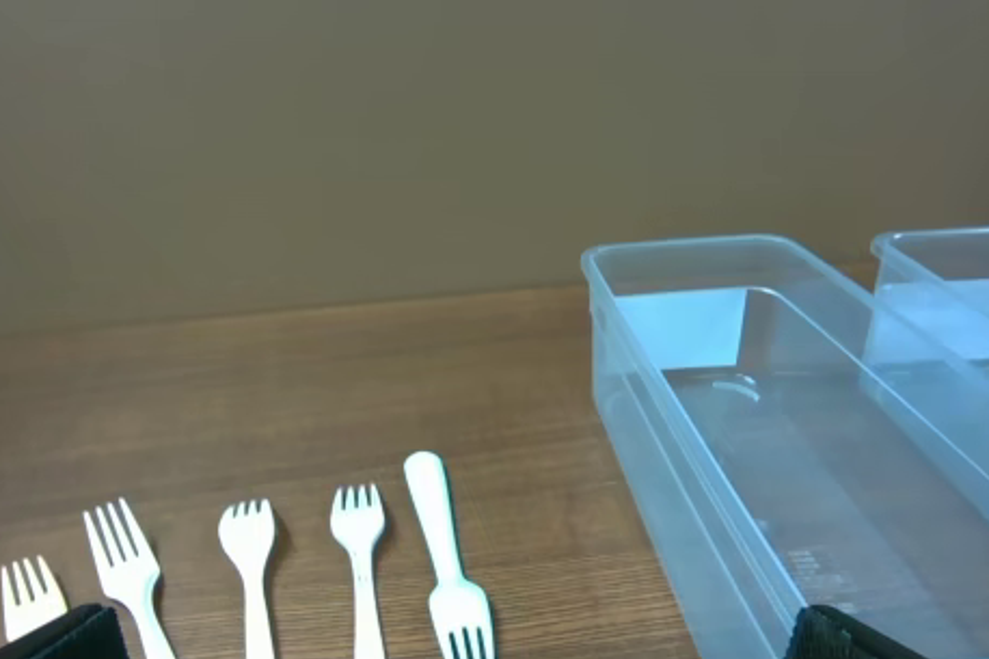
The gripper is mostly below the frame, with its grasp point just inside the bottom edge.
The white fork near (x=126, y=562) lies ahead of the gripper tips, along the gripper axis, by 211 millimetres.
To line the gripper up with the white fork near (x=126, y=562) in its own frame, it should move 171 millimetres to the left and 163 millimetres down.
